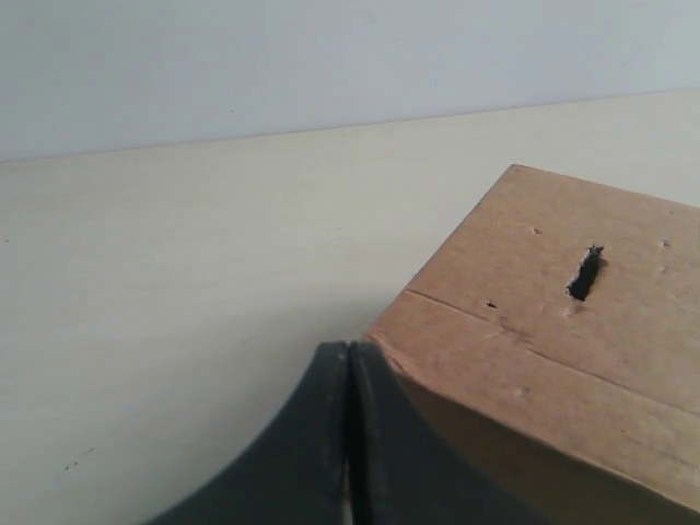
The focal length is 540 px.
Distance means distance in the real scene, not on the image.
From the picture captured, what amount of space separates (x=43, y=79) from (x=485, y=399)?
587mm

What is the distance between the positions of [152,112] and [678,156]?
571mm

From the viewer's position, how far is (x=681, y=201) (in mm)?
494

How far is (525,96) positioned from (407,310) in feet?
1.776

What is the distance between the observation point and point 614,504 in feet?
0.560

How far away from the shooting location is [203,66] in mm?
598

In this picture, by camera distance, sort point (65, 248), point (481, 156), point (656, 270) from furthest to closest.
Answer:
point (481, 156), point (65, 248), point (656, 270)

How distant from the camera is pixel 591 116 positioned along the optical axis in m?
0.655

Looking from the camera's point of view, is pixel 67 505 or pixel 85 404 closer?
pixel 67 505

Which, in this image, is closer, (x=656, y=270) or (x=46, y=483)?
(x=656, y=270)

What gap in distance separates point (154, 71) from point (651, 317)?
544mm

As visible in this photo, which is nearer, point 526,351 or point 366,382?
point 366,382

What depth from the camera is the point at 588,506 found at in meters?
0.177

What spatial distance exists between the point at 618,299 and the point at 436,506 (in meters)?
0.198

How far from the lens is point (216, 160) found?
1.989 ft

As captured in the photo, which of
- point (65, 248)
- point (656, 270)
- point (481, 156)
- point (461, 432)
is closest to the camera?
point (461, 432)

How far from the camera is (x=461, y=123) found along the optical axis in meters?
0.658

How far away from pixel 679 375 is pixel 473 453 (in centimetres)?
7.9

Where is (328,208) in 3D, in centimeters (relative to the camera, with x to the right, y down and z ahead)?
(-1.8, -2.9, 51.4)

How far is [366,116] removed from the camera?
66.5 centimetres

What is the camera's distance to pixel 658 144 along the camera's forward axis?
0.586 m

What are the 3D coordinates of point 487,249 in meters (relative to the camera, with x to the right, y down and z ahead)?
(0.067, 0.006, 0.261)

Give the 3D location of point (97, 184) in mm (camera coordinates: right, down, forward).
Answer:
(-264, -57, 573)
